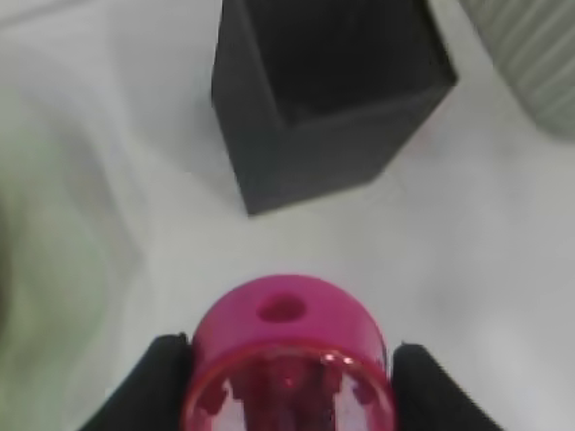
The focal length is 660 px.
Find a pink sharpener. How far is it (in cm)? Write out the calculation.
Pixel: (287, 418)
Endpoints: (188, 393), (390, 386)
Apparent span = sqrt((390 - 188)^2 + (393 - 386)^2) = 202 px
Actual span: about 3.1 cm
Distance from the camera = focal length * actual span / apparent span = 660 * 3.1 / 202 = 10.1 cm
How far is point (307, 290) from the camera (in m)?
0.109
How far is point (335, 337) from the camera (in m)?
0.102
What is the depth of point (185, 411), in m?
0.101
